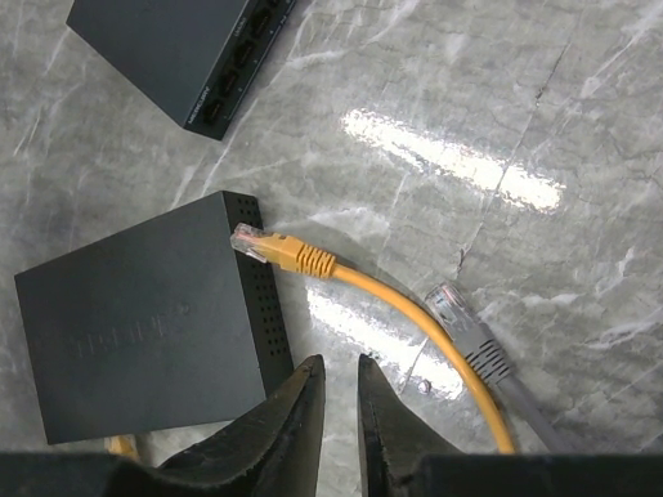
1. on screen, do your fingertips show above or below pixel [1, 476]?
Above.
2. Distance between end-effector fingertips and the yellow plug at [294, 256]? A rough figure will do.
7cm.
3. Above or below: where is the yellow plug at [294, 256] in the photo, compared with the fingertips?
Above.
